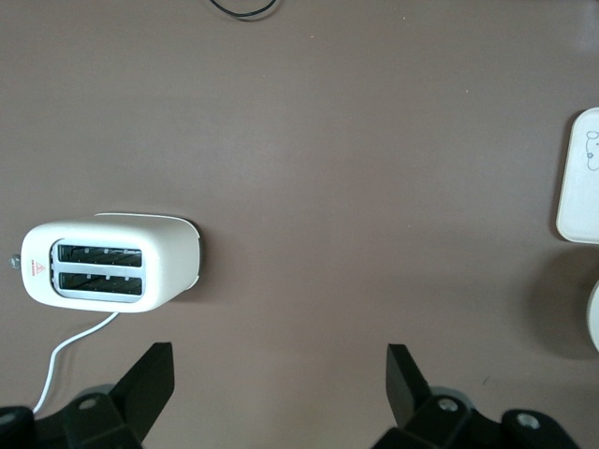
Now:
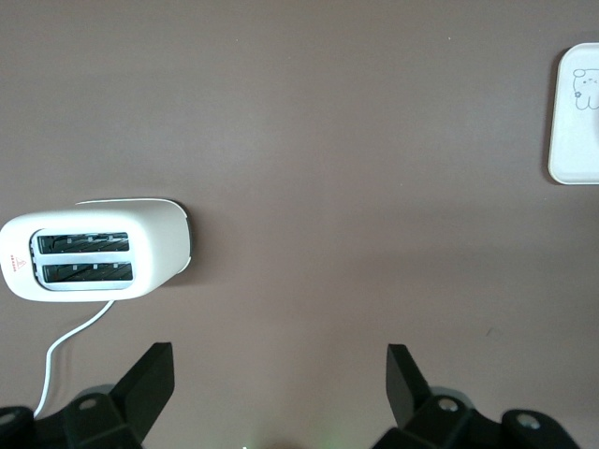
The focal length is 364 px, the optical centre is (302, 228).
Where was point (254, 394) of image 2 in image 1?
[245, 417]
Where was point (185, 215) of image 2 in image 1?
[198, 235]
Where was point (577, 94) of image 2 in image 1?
[590, 155]
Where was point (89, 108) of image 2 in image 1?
[120, 126]
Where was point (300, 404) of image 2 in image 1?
[291, 432]
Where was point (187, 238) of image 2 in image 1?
[197, 257]
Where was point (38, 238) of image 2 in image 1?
[59, 246]
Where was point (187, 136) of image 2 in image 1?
[208, 160]
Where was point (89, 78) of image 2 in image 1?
[123, 99]
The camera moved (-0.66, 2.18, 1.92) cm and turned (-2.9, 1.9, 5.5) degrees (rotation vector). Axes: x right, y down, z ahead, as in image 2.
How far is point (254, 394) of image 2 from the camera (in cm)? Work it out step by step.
Match in image 1: (245, 417)
Lens distortion: small
Corrected for the turn = (245, 417) rotated by (2.9, -1.9, -5.5) degrees = (251, 400)
Shift in y = 400 - 394 = 6 px, too small to triangulate
Depth by eye ≈ 69.1 cm
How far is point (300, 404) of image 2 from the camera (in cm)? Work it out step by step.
Match in image 1: (291, 432)
Lens distortion: small
Corrected for the turn = (291, 432) rotated by (2.9, -1.9, -5.5) degrees = (298, 409)
Shift in y = 409 - 404 = 5 px, too small to triangulate
Depth by eye ≈ 69.1 cm
